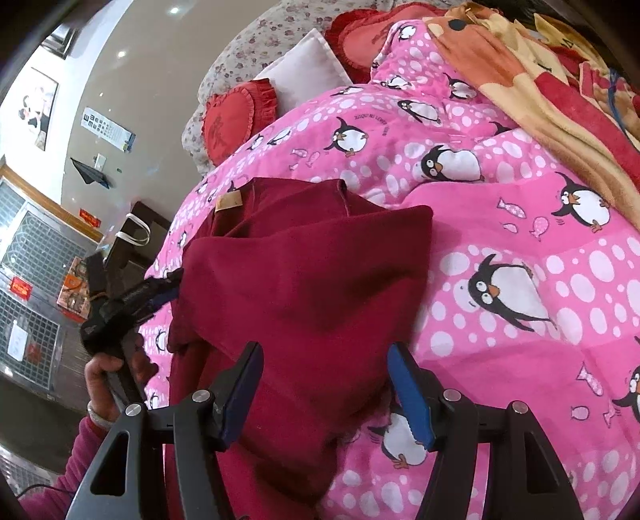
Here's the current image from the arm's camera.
1. What's the z-distance of the surface at (459,184) from the camera? No need to be exact.
around 17 centimeters
2. Determine whether the surface at (159,235) is positioned farther from the camera than the surface at (496,387). Yes or no?
yes
3. distance from camera to the surface at (375,492)? No need to be exact.
around 12 centimeters
4. Give me the direct distance from the surface at (338,91) to the surface at (513,197). No need to be exact.
around 29 centimeters
5. Roughly how far is the surface at (496,387) from the surface at (159,235) in the actual scene? No need to be exact.
around 235 centimeters
6. ok so the surface at (513,197) and the surface at (338,91), which one is further away from the camera in this shot
the surface at (338,91)
